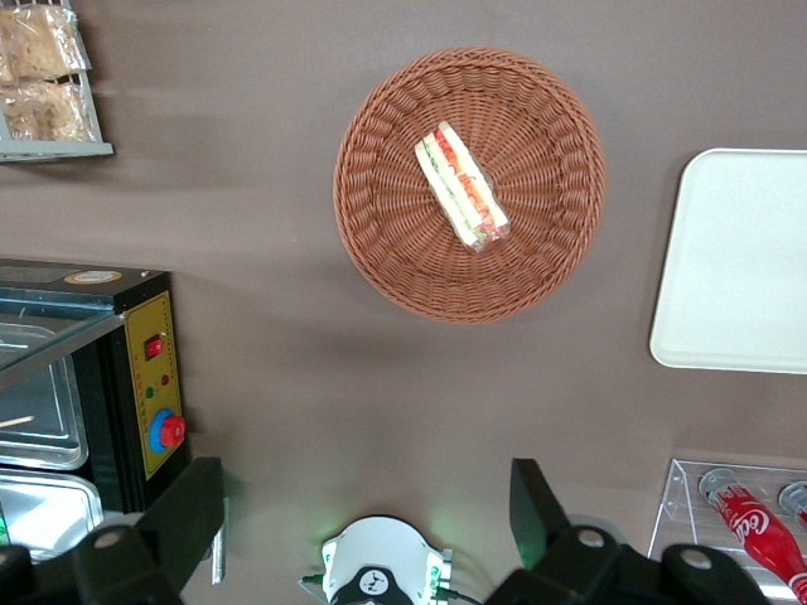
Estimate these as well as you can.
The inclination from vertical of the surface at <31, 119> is 76°.
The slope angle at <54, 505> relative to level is 1°.
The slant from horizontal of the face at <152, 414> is 90°.
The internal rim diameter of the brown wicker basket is 0.274 m.
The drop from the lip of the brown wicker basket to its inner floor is 0.045 m.
